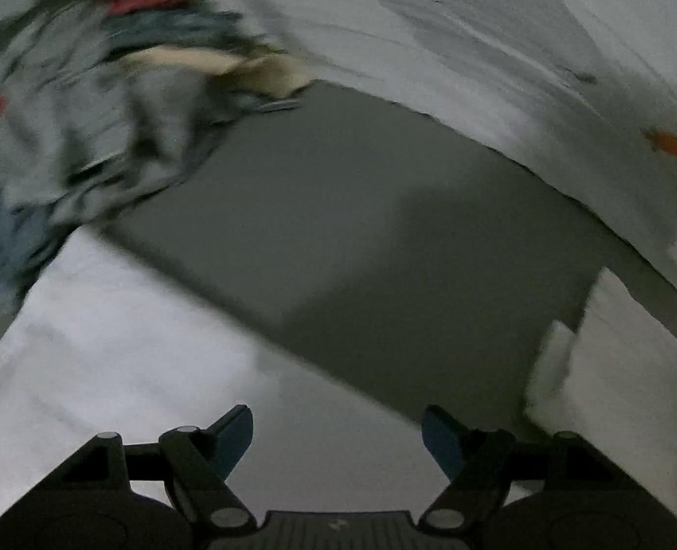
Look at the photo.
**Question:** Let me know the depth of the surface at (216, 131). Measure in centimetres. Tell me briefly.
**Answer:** The camera sees the surface at (216, 131) at a depth of 39.8 centimetres.

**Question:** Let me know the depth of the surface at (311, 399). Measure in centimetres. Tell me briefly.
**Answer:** The camera sees the surface at (311, 399) at a depth of 19.8 centimetres.

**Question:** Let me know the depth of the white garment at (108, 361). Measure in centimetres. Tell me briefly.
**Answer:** The camera sees the white garment at (108, 361) at a depth of 19.8 centimetres.

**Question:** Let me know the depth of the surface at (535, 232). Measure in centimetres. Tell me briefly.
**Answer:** The camera sees the surface at (535, 232) at a depth of 35.0 centimetres.

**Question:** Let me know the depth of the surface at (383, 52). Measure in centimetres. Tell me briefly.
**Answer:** The camera sees the surface at (383, 52) at a depth of 46.6 centimetres.

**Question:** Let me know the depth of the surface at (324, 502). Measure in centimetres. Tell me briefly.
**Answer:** The camera sees the surface at (324, 502) at a depth of 16.3 centimetres.

